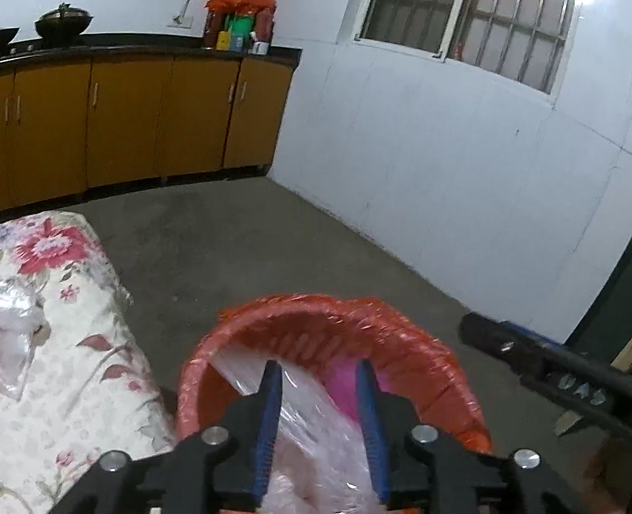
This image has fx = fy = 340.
> Which sits closer to the camera, pixel (147, 48) or pixel (29, 327), in this frame?
Pixel (29, 327).
> Quick check: how far is pixel (147, 48) from pixel (423, 195), in m?
1.45 m.
> From this vantage point, how far off is pixel (514, 123), in m?
1.10 m.
> How far do you reckon pixel (29, 327) is from pixel (157, 430), in m?
0.16 m.
> Not the pixel distance, the real one: how far is pixel (125, 221) from pixel (383, 112), in m?
1.29 m.
> Let me know the depth of pixel (157, 430). Report lengths in m.
0.20 m.
> Let me know whether pixel (383, 112) is farther from the camera than 0.6 m. Yes or no?
Yes.
